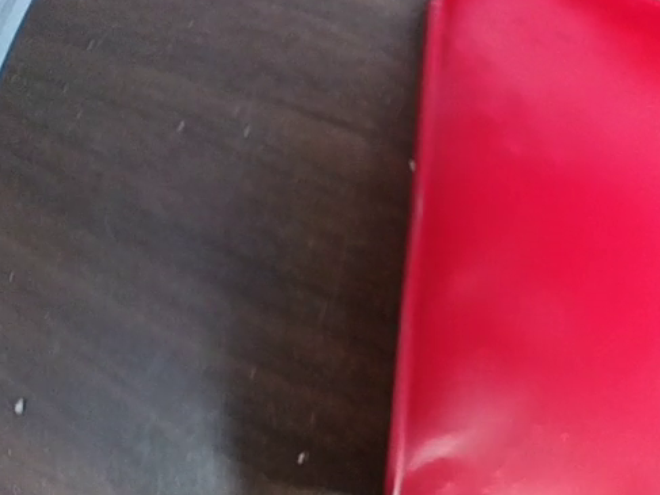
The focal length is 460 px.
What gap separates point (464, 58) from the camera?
93 millimetres

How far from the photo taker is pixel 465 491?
0.309 ft

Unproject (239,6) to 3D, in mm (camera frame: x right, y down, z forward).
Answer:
(-22, -56, 96)

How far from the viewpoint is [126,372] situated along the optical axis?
0.323 ft

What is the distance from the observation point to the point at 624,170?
9.2 cm

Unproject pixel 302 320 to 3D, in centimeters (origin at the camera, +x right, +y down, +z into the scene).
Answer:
(-0.6, 1.6, 9.7)

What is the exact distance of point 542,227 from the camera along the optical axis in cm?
9.3

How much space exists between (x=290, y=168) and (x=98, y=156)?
0.047 meters

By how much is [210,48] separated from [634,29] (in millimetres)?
106

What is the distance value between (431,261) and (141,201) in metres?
0.066

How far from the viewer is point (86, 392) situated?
0.324ft

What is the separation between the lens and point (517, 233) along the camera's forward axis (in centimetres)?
9.3

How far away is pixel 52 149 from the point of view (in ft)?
0.320

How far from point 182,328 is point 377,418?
0.048 m

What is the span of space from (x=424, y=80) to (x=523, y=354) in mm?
65

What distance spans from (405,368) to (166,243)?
59 millimetres

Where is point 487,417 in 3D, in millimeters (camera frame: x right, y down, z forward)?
(35, 38, 94)

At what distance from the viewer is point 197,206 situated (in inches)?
3.83
